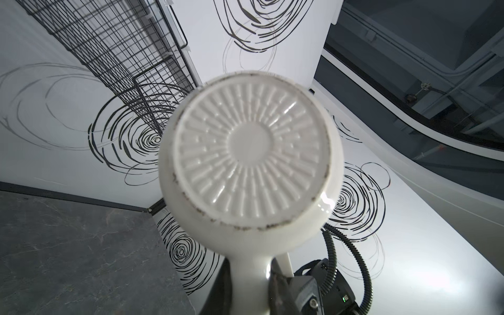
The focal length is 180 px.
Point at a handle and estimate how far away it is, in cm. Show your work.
Pixel: (251, 269)
Opposite edges: (231, 285), (268, 285)
Size in pixels = 268 - 231 = 37 px
Physical size ≈ 1.4 cm
Depth = focal length * physical size / size in pixels = 180 * 1.4 / 37 = 6.8 cm
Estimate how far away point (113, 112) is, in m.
0.41
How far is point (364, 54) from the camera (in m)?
2.14
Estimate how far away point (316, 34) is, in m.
0.62
